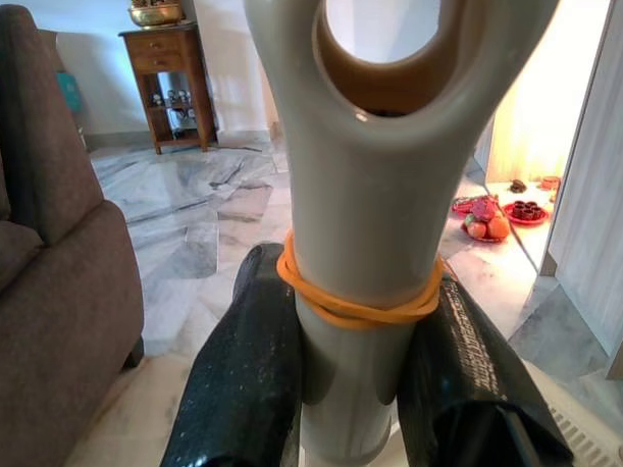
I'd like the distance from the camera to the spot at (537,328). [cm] 107.2 centimetres.
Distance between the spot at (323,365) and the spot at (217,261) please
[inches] 57.7 inches.
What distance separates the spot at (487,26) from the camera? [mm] 62 millimetres.
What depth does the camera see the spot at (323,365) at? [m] 0.070 metres.
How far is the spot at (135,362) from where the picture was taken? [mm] 1081 millimetres.
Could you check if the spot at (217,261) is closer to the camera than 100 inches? Yes.
